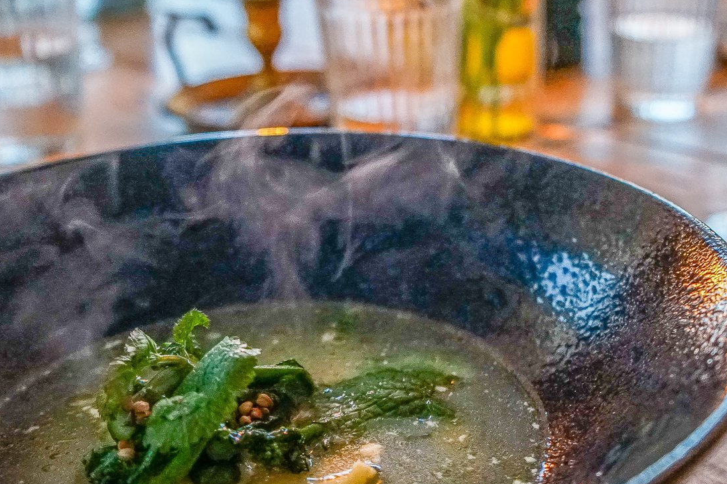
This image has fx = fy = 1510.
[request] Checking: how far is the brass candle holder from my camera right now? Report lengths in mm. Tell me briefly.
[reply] Roughly 817 mm from the viewpoint.
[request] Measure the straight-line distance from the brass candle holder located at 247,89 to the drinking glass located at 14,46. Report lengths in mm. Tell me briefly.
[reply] roughly 122 mm
